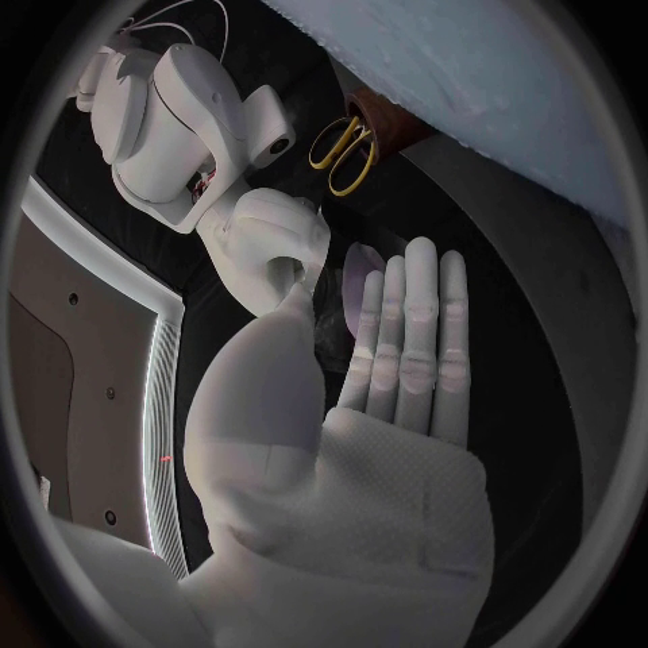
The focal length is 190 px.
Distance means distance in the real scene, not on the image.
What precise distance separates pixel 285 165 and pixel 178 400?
1401 millimetres

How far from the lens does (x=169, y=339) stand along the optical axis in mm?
1063

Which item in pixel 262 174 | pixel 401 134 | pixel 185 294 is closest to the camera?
pixel 401 134

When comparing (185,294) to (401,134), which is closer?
(401,134)

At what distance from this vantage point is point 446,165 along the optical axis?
0.653 ft

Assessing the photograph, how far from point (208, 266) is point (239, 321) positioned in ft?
2.144

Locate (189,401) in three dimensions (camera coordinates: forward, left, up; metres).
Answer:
(0.903, 0.844, -0.381)

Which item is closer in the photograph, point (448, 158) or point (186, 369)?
point (448, 158)

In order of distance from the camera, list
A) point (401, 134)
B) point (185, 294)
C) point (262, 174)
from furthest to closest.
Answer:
point (185, 294) → point (262, 174) → point (401, 134)

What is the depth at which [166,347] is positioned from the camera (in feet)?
3.371

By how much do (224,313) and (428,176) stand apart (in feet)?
3.404

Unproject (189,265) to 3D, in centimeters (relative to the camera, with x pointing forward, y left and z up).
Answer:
(111.7, 102.6, 35.7)

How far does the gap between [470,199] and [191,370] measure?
1383mm

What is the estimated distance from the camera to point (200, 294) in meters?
1.157

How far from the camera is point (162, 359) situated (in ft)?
3.194

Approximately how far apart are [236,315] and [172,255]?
2.459ft

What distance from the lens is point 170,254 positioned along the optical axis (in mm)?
993

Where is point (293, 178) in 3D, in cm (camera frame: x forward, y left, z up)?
(92.3, 19.0, 67.9)

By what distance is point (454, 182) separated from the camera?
20.1 centimetres

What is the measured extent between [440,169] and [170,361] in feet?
5.235

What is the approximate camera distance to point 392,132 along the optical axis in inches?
6.30

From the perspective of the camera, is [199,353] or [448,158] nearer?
[448,158]

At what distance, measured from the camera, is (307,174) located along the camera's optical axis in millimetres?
887
